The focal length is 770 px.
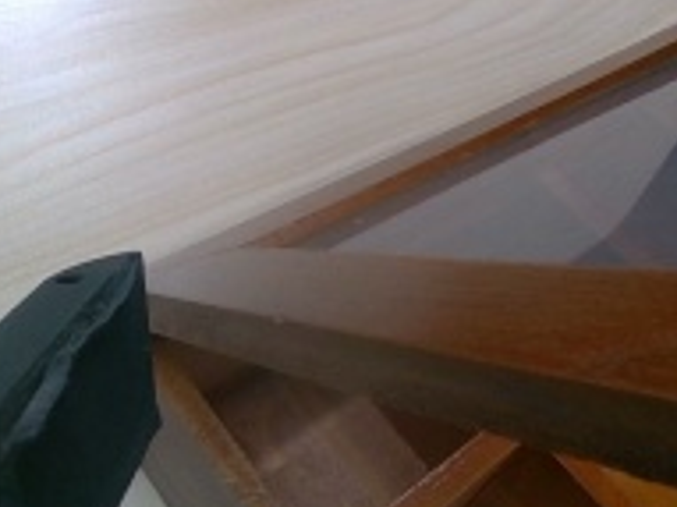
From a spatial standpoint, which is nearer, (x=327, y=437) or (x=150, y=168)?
(x=327, y=437)

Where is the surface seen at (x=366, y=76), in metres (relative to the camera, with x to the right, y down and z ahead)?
(0.012, -0.074, 0.322)

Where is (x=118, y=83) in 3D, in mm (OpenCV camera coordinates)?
(-81, -63, 285)

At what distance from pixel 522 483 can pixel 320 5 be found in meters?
0.226

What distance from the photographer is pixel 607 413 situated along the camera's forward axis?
67 millimetres

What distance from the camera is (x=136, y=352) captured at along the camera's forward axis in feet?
0.293

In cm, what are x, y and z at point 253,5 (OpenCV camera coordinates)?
(-3.7, -10.7, 33.3)

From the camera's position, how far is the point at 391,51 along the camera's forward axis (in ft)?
1.103

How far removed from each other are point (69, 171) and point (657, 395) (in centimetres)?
22.7

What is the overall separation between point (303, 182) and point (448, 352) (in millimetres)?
200

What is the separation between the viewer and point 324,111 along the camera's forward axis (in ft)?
0.988

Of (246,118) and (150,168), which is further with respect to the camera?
(246,118)

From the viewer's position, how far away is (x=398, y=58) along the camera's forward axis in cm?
33.4

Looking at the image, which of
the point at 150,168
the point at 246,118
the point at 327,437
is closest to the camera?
the point at 327,437

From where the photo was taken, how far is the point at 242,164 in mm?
274

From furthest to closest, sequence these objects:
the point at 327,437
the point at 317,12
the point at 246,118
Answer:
the point at 317,12 → the point at 246,118 → the point at 327,437

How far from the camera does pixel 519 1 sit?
1.268 feet

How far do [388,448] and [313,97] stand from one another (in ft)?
0.488

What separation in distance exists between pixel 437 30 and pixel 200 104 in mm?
128

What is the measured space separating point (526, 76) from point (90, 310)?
0.302 metres

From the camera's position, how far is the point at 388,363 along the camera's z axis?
9.1 cm

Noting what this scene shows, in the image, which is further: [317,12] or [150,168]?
[317,12]

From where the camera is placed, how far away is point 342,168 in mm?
284
